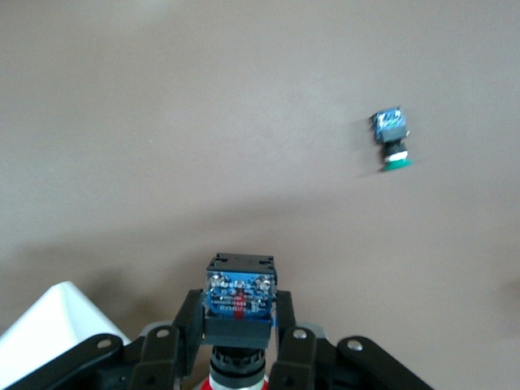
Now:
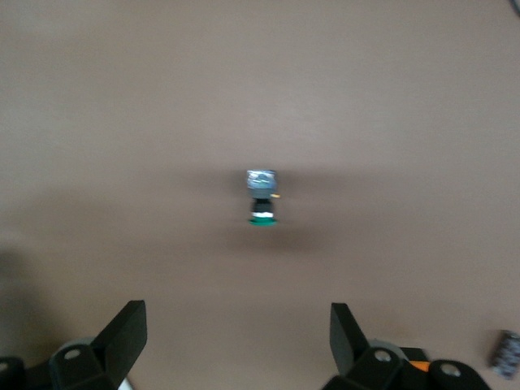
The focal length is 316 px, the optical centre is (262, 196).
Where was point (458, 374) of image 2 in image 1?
on the gripper
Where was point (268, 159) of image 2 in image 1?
[387, 99]
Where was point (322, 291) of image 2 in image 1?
[472, 223]
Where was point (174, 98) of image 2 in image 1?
[275, 61]
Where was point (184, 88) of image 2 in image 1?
[284, 48]
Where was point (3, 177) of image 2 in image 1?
[99, 195]
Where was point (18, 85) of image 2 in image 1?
[100, 90]
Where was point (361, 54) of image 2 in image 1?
out of view
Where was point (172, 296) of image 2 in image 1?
[315, 276]
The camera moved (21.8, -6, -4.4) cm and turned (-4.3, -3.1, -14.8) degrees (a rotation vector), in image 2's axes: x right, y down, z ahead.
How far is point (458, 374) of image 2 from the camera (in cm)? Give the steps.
Same point in image 1: it moves with the camera, so can't triangulate
Estimated depth ≈ 9.3 cm
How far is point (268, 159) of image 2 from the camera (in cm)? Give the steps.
Same point in image 1: (387, 99)
Lens distortion: small
Corrected for the turn = (387, 99) rotated by (4.3, 3.1, 14.8) degrees = (435, 109)
Parallax in x = 435 − 268 = 167 px
Pixels from centre = 435 − 262 = 173 px
Depth = (focal length × move right − pixels from centre × move ahead) / parallax = (316 × 21.8 − 173 × (-4.4)) / 167 = (6888.8 − (-761.2)) / 167 = 7650 / 167 = 45.8 cm
